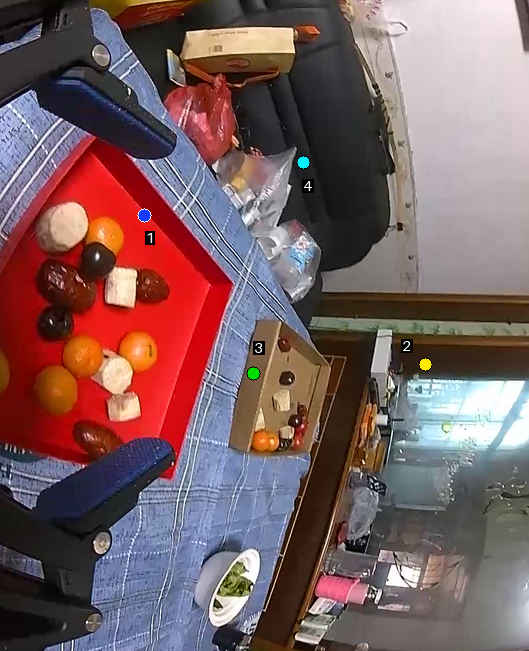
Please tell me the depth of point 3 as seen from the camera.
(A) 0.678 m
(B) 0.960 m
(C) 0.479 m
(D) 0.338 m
C
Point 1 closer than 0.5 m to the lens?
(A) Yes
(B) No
A
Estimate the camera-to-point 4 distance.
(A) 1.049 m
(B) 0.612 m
A
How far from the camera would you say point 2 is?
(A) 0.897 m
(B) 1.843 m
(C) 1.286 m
C
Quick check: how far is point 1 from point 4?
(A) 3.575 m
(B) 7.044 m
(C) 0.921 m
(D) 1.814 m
C
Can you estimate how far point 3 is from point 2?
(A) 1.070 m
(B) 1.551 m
A
